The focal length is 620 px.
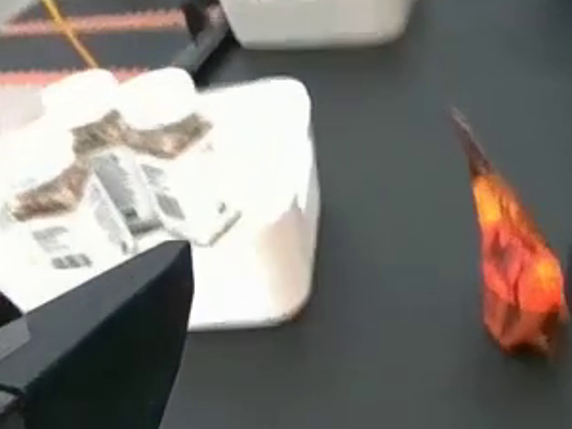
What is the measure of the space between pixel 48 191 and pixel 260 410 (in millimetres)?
163

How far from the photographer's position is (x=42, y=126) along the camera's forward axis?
37.0 cm

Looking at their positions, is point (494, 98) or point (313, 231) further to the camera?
point (494, 98)

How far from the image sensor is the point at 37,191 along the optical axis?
342 mm

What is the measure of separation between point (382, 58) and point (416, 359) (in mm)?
325

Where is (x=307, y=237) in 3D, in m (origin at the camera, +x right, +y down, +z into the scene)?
(0.014, 0.013, 0.372)

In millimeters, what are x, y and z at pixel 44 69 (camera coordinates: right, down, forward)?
(-1071, -648, 2770)

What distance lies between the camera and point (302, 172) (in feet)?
1.238

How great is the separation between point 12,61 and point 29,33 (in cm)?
31.7

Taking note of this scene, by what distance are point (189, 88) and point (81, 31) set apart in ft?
9.632

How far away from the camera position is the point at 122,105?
366mm

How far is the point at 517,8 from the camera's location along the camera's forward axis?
57.0 centimetres

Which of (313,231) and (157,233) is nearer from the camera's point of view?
(313,231)

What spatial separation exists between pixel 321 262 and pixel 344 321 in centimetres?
5.0

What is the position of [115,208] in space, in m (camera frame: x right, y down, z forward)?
(-0.106, -0.004, 0.394)

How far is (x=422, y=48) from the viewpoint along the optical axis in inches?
21.88

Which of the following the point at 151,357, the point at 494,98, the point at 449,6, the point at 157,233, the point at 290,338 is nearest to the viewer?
the point at 151,357

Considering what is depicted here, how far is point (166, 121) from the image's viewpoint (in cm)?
35.4

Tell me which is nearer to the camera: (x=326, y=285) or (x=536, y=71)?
(x=326, y=285)

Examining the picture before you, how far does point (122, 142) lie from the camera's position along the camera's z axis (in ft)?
1.266

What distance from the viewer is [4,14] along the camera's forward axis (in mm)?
3528

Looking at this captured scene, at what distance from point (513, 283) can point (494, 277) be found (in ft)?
0.048

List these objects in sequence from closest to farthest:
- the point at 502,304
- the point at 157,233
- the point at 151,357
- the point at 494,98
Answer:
the point at 151,357
the point at 502,304
the point at 157,233
the point at 494,98
